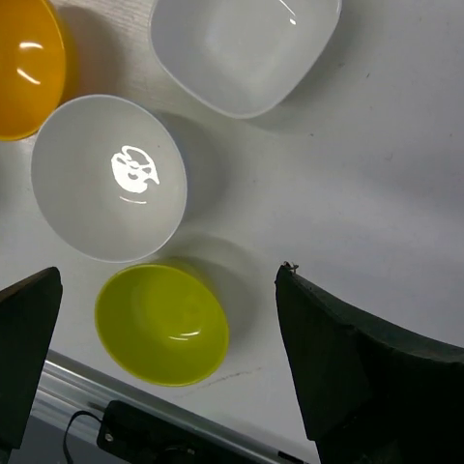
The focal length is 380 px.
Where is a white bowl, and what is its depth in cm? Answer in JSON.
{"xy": [108, 171], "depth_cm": 32.8}
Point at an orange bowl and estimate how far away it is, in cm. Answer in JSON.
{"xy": [3, 55], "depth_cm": 29.8}
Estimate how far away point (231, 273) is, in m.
0.330
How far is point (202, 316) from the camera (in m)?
0.341
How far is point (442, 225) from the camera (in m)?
0.276
